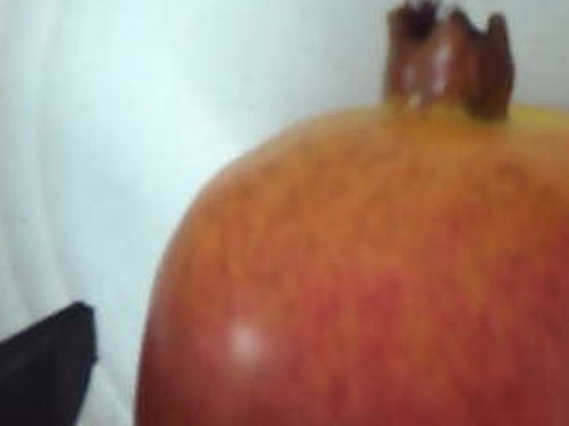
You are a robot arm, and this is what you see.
is the camera less than 3.2 centimeters away from the pomegranate at <443, 332>
(yes/no)
No
